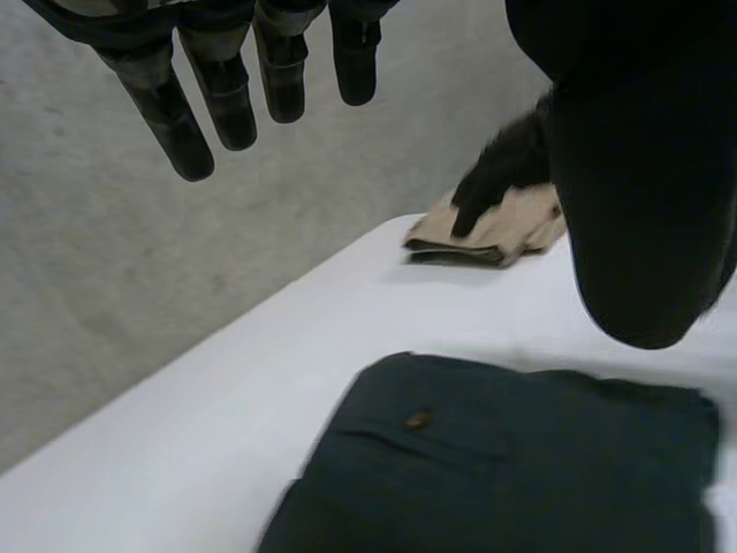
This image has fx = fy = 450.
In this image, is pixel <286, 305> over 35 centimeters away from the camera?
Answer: yes
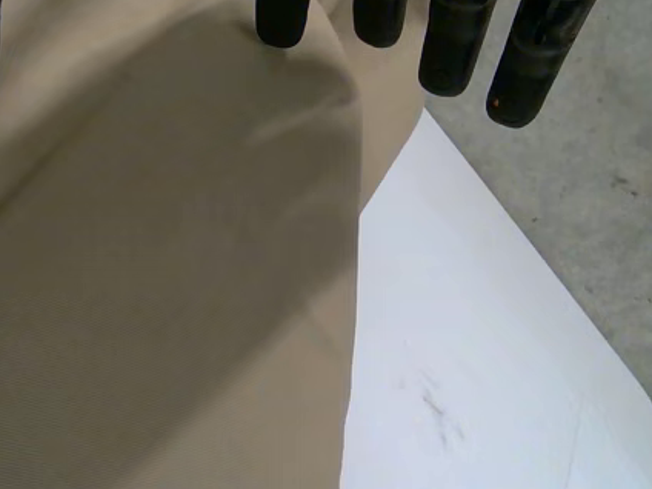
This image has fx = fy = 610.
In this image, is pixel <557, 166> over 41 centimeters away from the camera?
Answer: yes
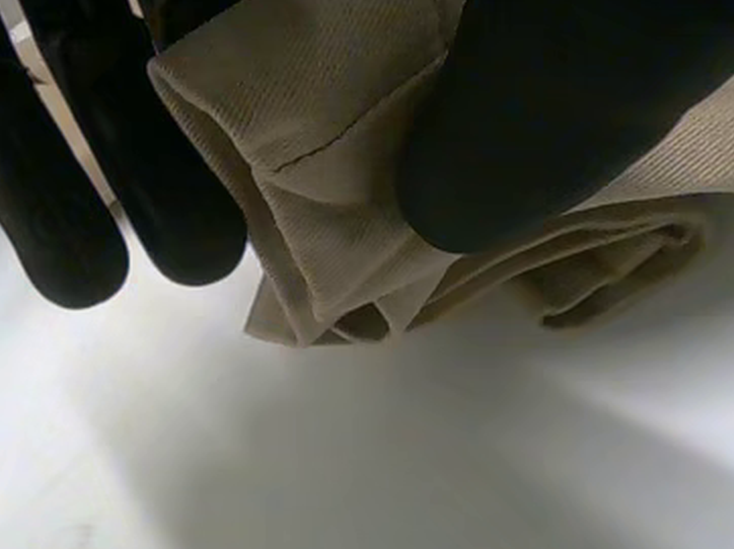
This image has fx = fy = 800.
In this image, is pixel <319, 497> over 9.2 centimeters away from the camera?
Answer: yes
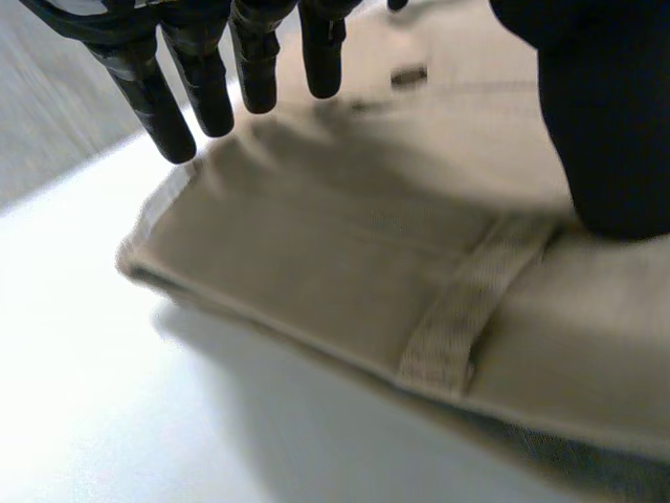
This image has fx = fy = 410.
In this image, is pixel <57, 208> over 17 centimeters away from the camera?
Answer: yes
